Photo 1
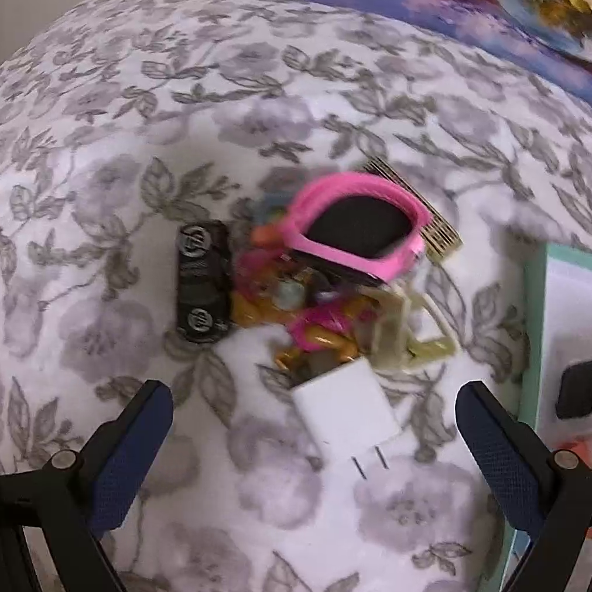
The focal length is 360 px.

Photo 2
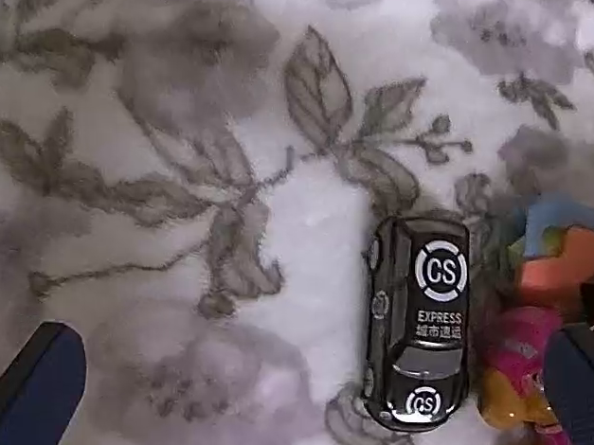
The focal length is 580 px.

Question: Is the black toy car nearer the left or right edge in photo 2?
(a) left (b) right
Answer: b

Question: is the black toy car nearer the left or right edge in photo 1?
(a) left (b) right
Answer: a

